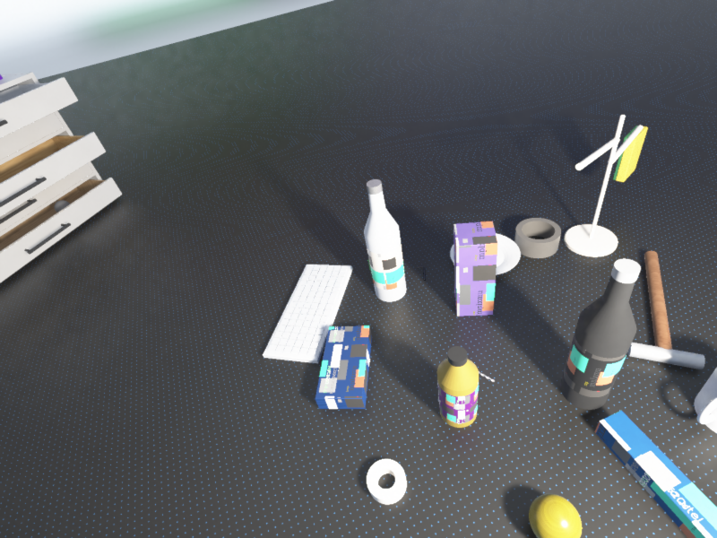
Operator: From the camera, how far is the ball at (554, 517)? Roughly is fine.
Robot: About 0.55 m
Operator: Farther one, the sponge at (629, 156) or the hammer at (661, 325)?
Robot: The sponge
Operator: Please determine how far apart the spot at pixel (450, 444) and the ball at (554, 517) are. Roughly is fine.
Robot: About 0.19 m
Operator: How far back from the lens is the spot at pixel (373, 265)? Roughly is fine.
Robot: About 0.93 m
Operator: distance camera the spot at pixel (645, 391)
Roughly is fine.
Robot: About 0.72 m
